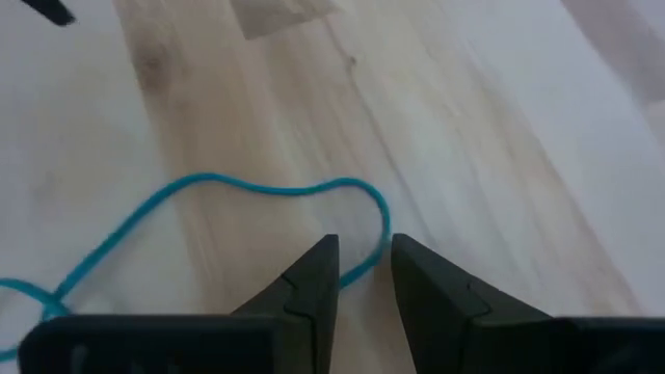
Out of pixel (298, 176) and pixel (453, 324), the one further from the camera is pixel (298, 176).
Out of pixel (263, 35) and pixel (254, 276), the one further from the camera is pixel (263, 35).
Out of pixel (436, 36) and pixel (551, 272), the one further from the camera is pixel (436, 36).
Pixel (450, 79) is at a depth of 13 centimeters.
